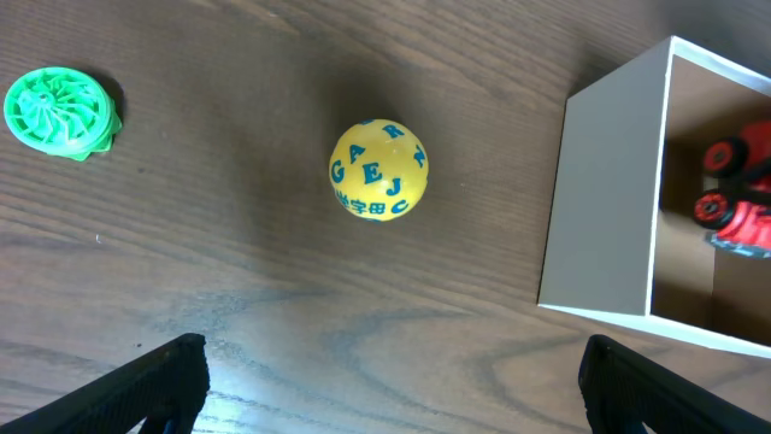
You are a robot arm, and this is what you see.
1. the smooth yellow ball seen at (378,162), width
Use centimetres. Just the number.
6.2
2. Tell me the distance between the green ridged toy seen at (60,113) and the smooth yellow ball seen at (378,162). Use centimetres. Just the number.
18.6
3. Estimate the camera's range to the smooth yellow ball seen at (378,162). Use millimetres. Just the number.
231
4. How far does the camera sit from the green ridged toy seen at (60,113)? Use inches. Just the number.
8.8
